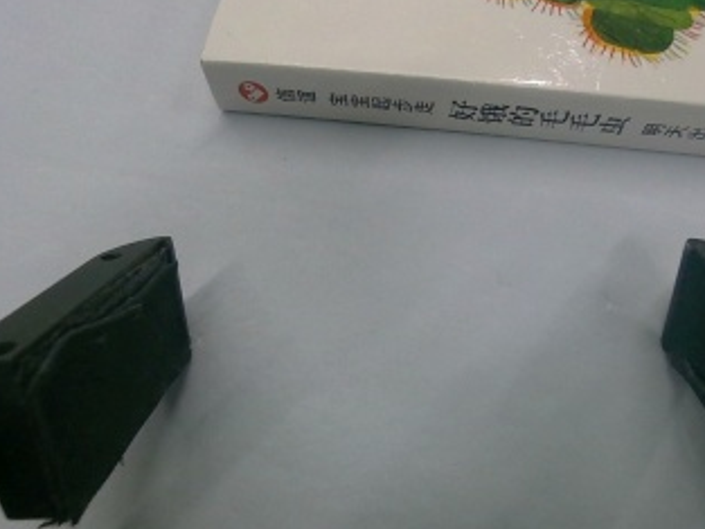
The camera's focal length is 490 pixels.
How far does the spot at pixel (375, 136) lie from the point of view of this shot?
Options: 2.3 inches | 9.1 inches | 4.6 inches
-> 4.6 inches
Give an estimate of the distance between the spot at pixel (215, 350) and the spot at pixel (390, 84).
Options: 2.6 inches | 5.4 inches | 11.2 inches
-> 2.6 inches
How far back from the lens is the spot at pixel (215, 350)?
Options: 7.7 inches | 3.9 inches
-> 3.9 inches
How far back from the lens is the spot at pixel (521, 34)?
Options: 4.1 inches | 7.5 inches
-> 4.1 inches
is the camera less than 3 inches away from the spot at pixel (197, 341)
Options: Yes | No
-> No
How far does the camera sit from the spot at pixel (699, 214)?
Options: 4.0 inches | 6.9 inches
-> 4.0 inches
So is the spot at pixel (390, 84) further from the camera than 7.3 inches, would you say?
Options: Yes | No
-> No
